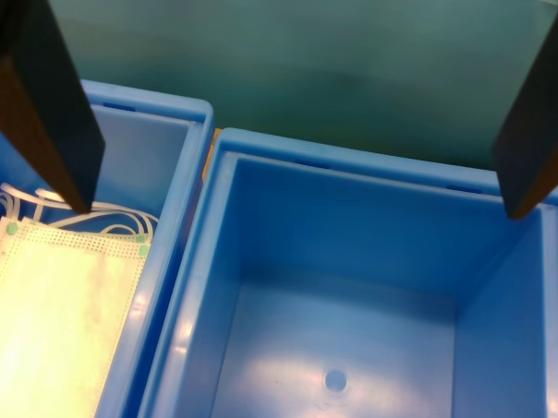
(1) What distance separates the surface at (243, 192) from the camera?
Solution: 276 mm
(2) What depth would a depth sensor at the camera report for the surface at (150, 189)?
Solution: 325 mm
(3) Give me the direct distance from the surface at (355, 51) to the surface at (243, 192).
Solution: 100 mm
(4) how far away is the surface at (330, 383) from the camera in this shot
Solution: 320 mm
